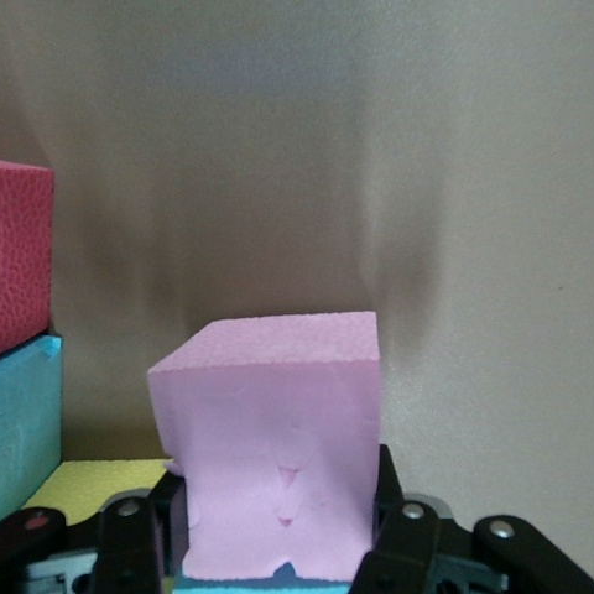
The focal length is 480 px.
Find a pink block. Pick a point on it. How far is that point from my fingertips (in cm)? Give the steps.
Where the fingertips would meet: at (286, 483), depth ≈ 16.4 cm
Pink block: at (265, 401), depth ≈ 11.8 cm
Ahead = object depth - fingertip depth = 11.8 - 16.4 = -4.6 cm
Right of the fingertips ≈ -0.2 cm
Down from the fingertips ≈ -3.8 cm
Straight-line distance = sqrt(ahead^2 + right^2 + down^2) = sqrt((-4.6)^2 + (-0.2)^2 + (-3.8)^2) = 6.0 cm
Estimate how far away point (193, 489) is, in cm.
12.7
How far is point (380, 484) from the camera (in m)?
0.132
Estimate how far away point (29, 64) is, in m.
0.162
